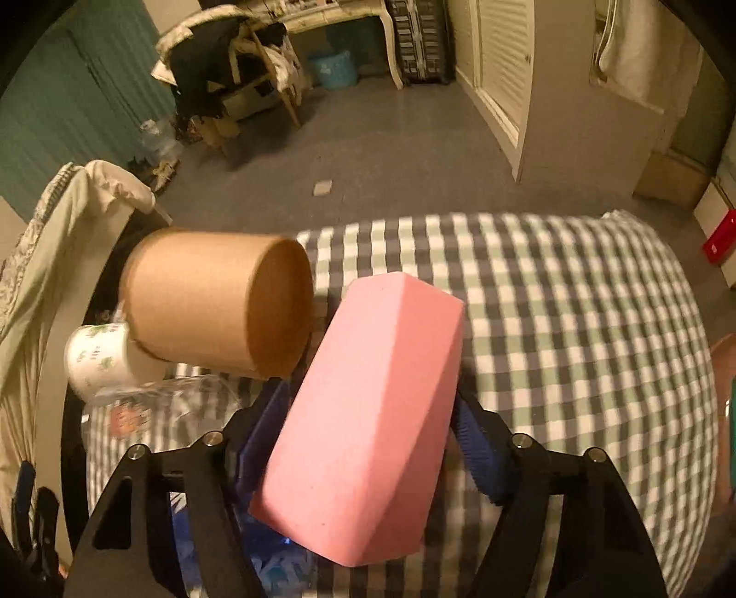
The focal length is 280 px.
With the brown paper cup at (x=215, y=299) set to zero depth, the spot at (x=307, y=90) sits at 155.9 centimetres.
Of the checked tablecloth at (x=575, y=322) and the pink faceted cup at (x=368, y=414), the one nearer the lens is the pink faceted cup.
Of the spot at (x=235, y=172) and the spot at (x=418, y=489), the one with the larger depth is the spot at (x=235, y=172).
Measured from the camera, the spot at (x=445, y=313) is 10.9 centimetres away.
Relative to the camera, the spot at (x=344, y=198) sits at a depth of 100.3 centimetres.
As the crow flies, the brown paper cup at (x=215, y=299) to the checked tablecloth at (x=575, y=322) is 18.5 centimetres.
Seen from the camera, the spot at (x=287, y=469) lies at a depth of 7.8 centimetres.
In the real scene, the pink faceted cup at (x=368, y=414) and the spot at (x=191, y=165) are separated by 220.3 centimetres, point to point.
